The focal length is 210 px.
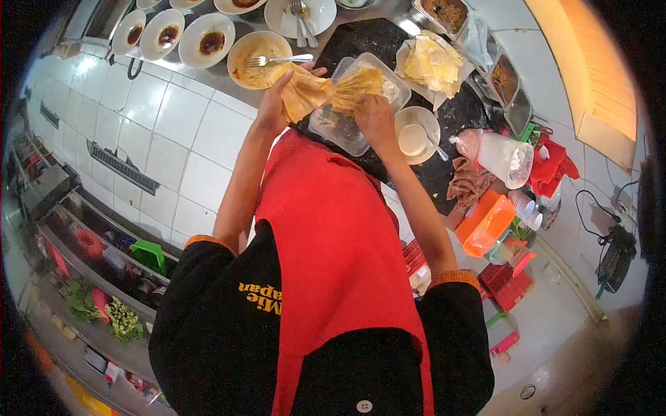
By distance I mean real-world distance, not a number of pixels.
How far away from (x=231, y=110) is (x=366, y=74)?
3.641 ft

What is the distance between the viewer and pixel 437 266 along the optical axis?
38.9cm

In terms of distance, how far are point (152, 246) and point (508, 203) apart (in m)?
2.288

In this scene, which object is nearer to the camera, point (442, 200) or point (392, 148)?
point (392, 148)

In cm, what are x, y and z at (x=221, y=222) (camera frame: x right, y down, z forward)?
(-20.9, 2.5, 38.0)

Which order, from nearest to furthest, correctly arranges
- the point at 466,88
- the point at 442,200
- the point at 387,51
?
the point at 387,51 → the point at 466,88 → the point at 442,200

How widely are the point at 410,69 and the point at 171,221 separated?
6.657ft

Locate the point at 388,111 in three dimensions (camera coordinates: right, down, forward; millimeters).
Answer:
(136, -224, 439)

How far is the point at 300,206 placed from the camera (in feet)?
0.955

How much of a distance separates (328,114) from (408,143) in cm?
25.7

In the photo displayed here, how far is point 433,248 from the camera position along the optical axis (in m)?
0.397

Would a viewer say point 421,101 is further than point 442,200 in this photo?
No

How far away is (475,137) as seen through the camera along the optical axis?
22.98 inches

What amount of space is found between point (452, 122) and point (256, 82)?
1.981 ft

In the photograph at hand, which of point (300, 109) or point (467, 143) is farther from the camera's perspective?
point (467, 143)

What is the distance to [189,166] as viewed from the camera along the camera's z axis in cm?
135.4

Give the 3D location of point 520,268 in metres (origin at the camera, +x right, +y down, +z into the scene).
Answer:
(1.091, 0.341, 0.814)

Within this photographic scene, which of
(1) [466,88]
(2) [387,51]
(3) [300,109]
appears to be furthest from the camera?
(1) [466,88]

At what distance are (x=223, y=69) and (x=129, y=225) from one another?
2076mm

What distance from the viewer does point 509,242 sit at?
89.5cm

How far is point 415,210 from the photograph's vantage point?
419 millimetres

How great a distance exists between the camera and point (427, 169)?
2.159 ft

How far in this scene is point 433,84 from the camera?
45.7cm
